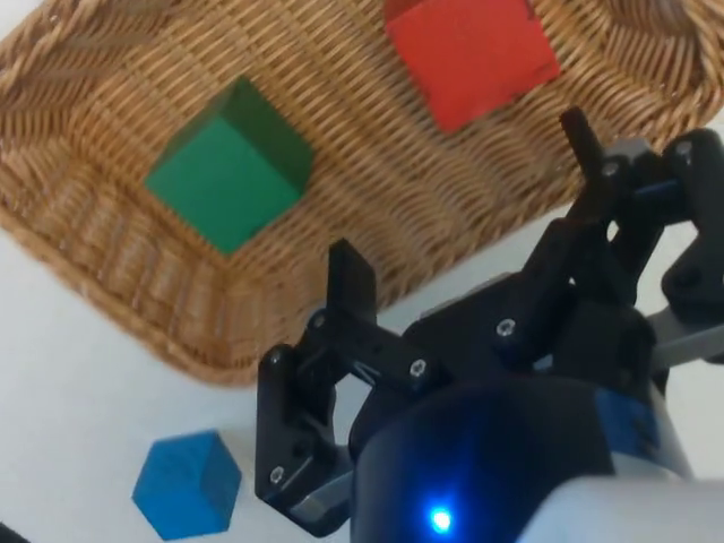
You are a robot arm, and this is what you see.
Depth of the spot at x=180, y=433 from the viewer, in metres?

0.484 metres

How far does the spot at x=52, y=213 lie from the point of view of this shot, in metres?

0.327 metres

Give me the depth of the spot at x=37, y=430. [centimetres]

49.0 centimetres

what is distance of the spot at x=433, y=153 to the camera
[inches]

13.3 inches

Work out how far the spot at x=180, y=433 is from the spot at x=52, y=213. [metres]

0.211 metres

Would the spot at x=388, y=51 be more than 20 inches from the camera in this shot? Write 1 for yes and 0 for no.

0

